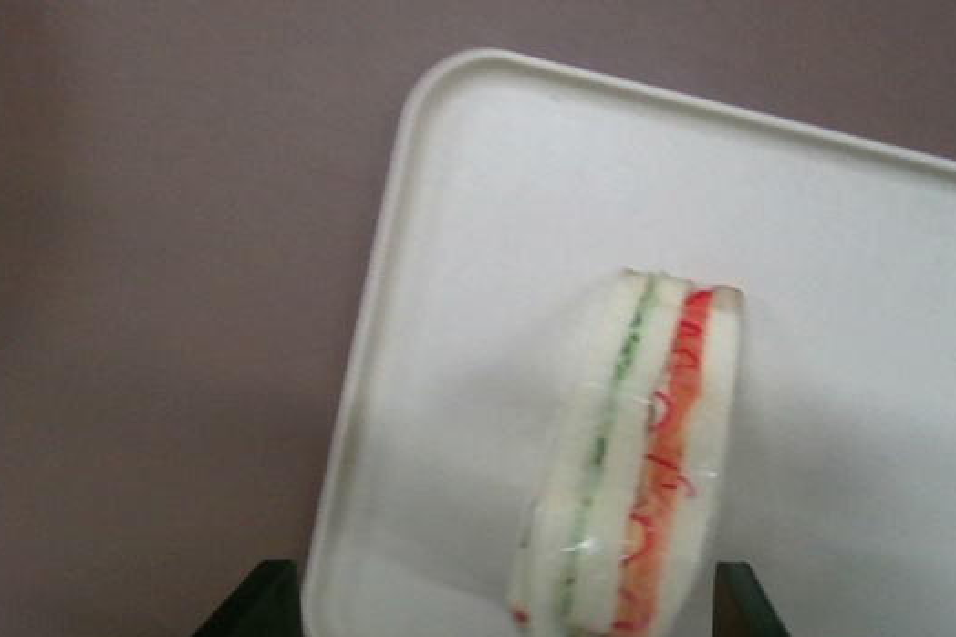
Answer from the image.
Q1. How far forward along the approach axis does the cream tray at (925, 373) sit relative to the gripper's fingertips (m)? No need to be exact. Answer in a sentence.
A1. The cream tray at (925, 373) lies ahead of the gripper tips, along the gripper axis, by 0.11 m.

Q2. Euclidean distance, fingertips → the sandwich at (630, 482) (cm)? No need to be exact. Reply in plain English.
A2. Straight-line range from the fingertips to the sandwich at (630, 482): 6 cm.

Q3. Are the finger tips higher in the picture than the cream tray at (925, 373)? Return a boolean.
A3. False.

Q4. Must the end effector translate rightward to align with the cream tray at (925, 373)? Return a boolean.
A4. True

